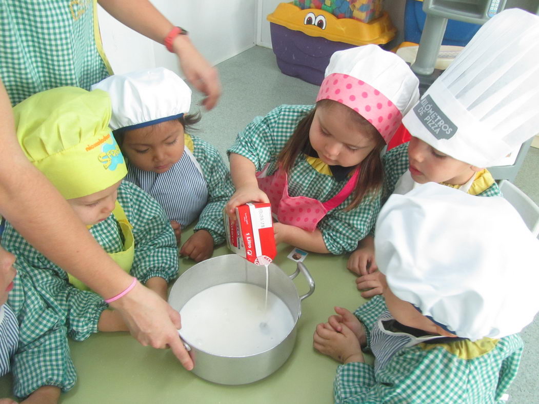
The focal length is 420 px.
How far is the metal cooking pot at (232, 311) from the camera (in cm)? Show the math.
Edges: (170, 290), (314, 290)
True size ≈ 24.6 cm
Apparent size = 314 - 170 = 144 px
Distance = focal length · true size / apparent size = 420 · 24.6 / 144 = 71.8 cm
